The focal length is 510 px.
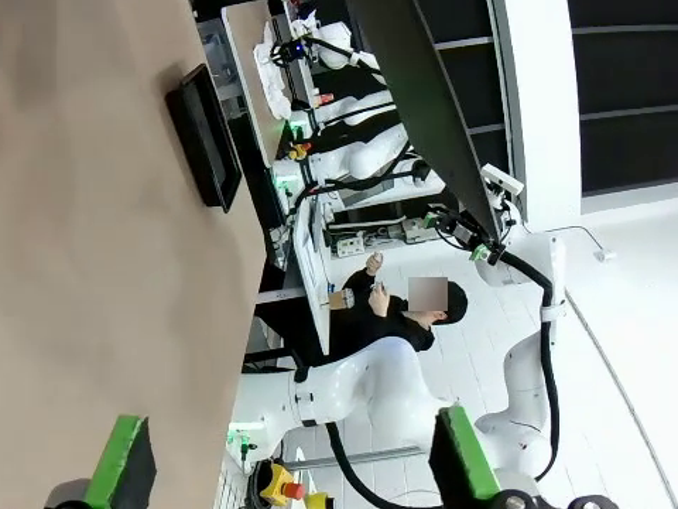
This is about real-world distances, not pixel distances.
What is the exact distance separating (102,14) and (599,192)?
223.35 inches

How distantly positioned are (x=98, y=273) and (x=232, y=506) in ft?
2.350

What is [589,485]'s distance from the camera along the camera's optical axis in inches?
113.92

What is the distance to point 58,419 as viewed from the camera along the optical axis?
0.292 m

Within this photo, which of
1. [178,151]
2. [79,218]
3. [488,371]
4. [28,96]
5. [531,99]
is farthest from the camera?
[531,99]

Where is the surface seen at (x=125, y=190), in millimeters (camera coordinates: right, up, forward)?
(-201, 63, 454)

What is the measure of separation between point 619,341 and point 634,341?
142mm

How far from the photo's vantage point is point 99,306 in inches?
14.82

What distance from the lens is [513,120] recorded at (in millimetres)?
4762

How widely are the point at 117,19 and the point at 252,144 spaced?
1.463 metres

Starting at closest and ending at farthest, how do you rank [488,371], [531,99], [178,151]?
1. [178,151]
2. [488,371]
3. [531,99]

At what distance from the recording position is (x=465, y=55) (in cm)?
452.7

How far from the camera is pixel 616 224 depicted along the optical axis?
16.443 ft

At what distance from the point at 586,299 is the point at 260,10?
3.651m

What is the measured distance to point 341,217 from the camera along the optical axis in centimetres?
554.9

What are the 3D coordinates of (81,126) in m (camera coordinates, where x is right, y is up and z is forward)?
(-0.219, 0.113, 0.392)

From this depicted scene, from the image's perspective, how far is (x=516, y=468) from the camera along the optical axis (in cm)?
94.8

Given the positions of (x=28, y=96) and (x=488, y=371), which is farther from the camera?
(x=488, y=371)

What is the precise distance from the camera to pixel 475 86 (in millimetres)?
4688

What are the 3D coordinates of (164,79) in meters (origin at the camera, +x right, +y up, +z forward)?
(-0.219, 0.226, 0.605)

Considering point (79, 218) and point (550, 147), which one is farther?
point (550, 147)

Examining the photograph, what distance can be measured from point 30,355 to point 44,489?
0.285 feet

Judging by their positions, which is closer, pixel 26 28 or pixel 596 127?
pixel 26 28
